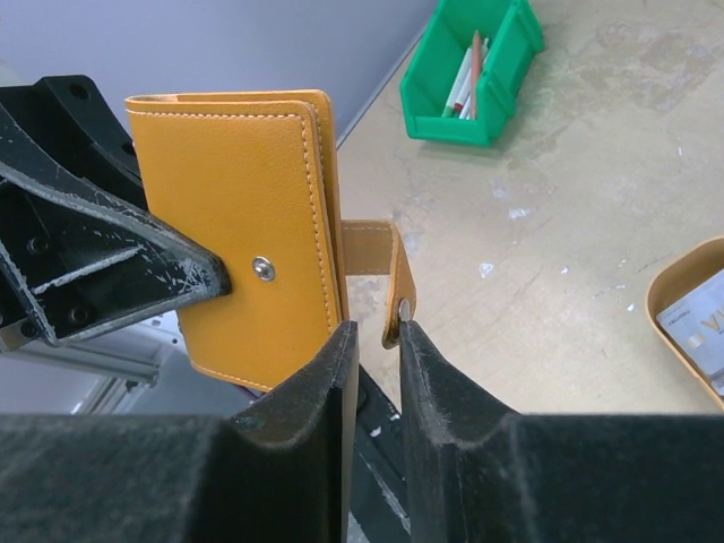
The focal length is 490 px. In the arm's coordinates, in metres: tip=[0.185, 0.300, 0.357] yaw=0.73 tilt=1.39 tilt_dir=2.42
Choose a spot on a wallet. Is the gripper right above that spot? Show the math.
Wallet: at (235, 155)
Spot straight below the gripper: (621, 448)
Offset right in the image ≈ -0.017 m
Offset up in the image ≈ 0.042 m
Image right, in the arm's axes = (cos(yaw), sin(yaw)) = (cos(0.73), sin(0.73)) = (0.745, 0.667)
Image up, in the arm's axes = (-sin(yaw), cos(yaw)) = (-0.667, 0.745)
Move = offset right · image right + offset up · image up = -0.017 · (0.745, 0.667) + 0.042 · (-0.667, 0.745) = (-0.041, 0.020) m
New position = tip + move = (0.185, 0.300) + (-0.041, 0.020) = (0.144, 0.320) m
Length of the move = √((-0.041)² + 0.020²) = 0.046 m
Lined up (within 0.02 m)? 0.046 ≥ 0.02, so no
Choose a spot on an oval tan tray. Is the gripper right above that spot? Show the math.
Oval tan tray: at (718, 251)
Spot straight below the gripper: (621, 448)
Offset right in the image ≈ 0.107 m
Offset up in the image ≈ 0.136 m
Image right, in the arm's axes = (cos(yaw), sin(yaw)) = (cos(0.73), sin(0.73)) = (0.745, 0.667)
Image up, in the arm's axes = (-sin(yaw), cos(yaw)) = (-0.667, 0.745)
Move = offset right · image right + offset up · image up = 0.107 · (0.745, 0.667) + 0.136 · (-0.667, 0.745) = (-0.011, 0.173) m
New position = tip + move = (0.185, 0.300) + (-0.011, 0.173) = (0.174, 0.473) m
Length of the move = √((-0.011)² + 0.173²) = 0.173 m
Lined up (within 0.02 m)? 0.173 ≥ 0.02, so no
